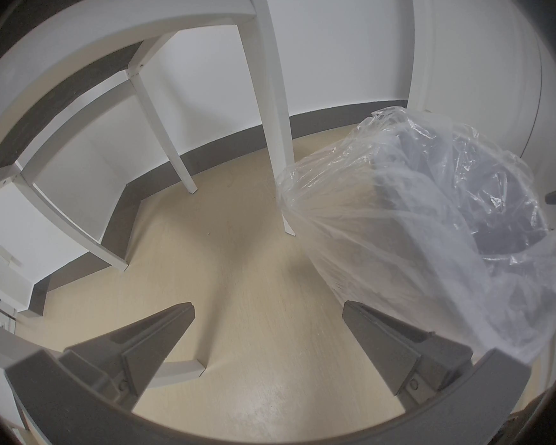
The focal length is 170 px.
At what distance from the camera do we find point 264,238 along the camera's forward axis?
0.36 meters

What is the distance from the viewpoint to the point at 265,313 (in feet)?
0.88

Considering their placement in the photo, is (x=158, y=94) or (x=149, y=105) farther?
(x=158, y=94)

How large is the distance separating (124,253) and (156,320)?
0.53 meters

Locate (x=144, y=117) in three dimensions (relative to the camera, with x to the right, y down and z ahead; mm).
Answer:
(-412, -331, 360)

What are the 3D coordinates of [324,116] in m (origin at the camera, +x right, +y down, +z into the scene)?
(0.192, -0.421, 0.579)

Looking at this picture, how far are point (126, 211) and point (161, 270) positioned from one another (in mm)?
308

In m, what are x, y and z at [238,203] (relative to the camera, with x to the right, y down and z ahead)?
(-0.108, -0.053, 0.438)

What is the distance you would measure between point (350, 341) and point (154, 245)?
0.52m

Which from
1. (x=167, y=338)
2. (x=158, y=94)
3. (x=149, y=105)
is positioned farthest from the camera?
(x=158, y=94)

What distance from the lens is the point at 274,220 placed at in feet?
1.26

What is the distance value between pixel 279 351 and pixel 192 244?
1.015ft

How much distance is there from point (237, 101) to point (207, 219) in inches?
15.35

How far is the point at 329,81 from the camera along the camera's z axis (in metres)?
0.48

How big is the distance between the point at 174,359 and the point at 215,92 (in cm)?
69.1

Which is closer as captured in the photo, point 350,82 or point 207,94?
point 207,94

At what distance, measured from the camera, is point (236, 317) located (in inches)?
10.52

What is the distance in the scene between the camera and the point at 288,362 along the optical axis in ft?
0.70

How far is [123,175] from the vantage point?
1.462 ft

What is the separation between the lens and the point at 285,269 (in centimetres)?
31.1

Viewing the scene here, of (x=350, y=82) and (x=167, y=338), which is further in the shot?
(x=350, y=82)

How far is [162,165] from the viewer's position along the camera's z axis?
19.29 inches

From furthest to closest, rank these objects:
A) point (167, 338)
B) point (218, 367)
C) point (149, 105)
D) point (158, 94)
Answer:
point (158, 94) → point (149, 105) → point (218, 367) → point (167, 338)
